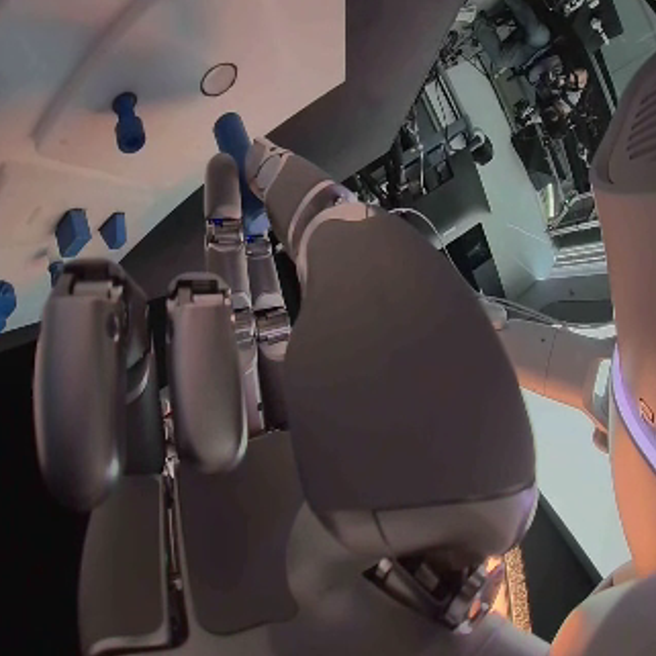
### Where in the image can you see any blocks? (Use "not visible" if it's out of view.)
72,231

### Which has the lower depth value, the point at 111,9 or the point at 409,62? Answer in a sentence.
In the depth comparison of the point at 111,9 and the point at 409,62, the closer one is the point at 111,9.

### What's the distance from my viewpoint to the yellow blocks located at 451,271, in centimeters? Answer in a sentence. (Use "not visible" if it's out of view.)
not visible

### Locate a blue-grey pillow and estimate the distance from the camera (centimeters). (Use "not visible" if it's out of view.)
not visible

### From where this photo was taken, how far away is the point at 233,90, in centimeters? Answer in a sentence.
The point at 233,90 lies at roughly 13.1 cm from the camera.

